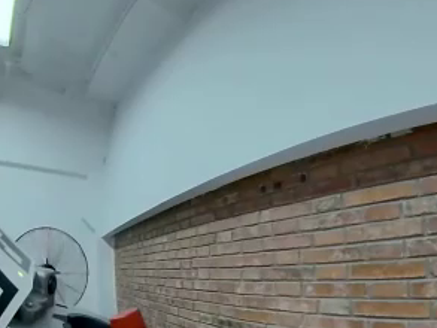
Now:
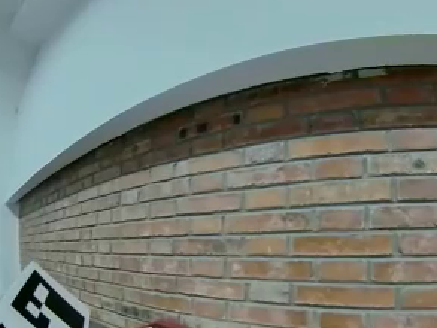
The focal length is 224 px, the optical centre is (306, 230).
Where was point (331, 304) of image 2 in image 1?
[381, 315]
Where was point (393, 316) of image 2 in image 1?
[429, 325]
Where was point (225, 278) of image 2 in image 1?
[302, 296]
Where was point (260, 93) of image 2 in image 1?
[318, 157]
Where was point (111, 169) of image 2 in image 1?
[206, 214]
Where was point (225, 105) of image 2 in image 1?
[294, 167]
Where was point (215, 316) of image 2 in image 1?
[294, 326]
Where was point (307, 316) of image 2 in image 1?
[363, 325]
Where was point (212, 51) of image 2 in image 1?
[280, 134]
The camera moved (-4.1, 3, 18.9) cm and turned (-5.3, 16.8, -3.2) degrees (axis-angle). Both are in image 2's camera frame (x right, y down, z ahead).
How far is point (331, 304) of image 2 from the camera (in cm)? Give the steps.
In image 1: (381, 315)
Lens distortion: too large to triangulate
Depth by eye ~ 49.1 cm
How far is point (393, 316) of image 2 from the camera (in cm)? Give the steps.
In image 1: (429, 325)
Lens distortion: too large to triangulate
Depth by eye ~ 45.8 cm
